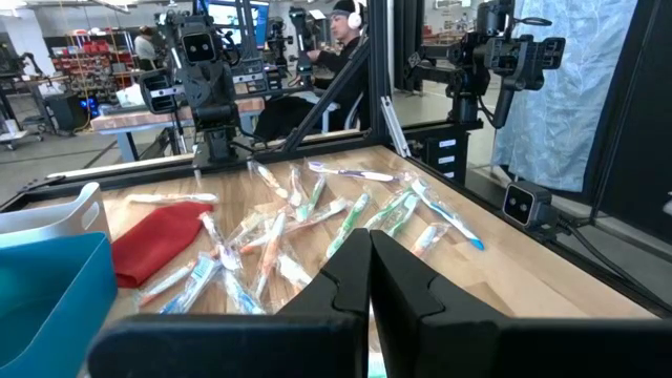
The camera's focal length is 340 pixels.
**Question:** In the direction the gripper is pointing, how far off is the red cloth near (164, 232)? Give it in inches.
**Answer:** 12.9in forward.

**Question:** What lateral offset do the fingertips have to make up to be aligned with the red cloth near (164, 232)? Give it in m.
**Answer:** Close to 0.254m to the left.

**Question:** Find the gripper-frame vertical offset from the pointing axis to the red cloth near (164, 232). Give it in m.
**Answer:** Move 0.159m down.

